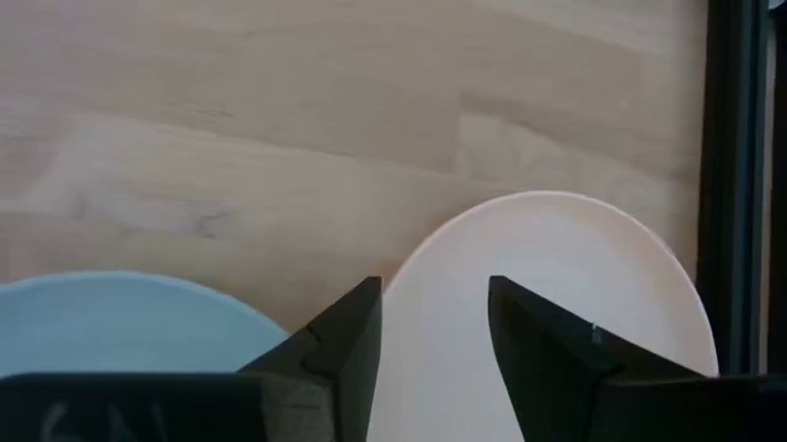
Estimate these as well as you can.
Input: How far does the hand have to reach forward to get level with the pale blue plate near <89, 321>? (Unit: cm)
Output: The approach depth from the fingertips to the pale blue plate near <89, 321> is about 2.8cm.
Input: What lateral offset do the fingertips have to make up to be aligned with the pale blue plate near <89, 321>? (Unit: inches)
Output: The lateral offset of the pale blue plate near <89, 321> from the gripper fingertips is 4.9in to the left.
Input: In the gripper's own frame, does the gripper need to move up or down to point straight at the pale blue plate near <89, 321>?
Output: For pointing at the pale blue plate near <89, 321>, the required vertical shift in the gripper frame is down.
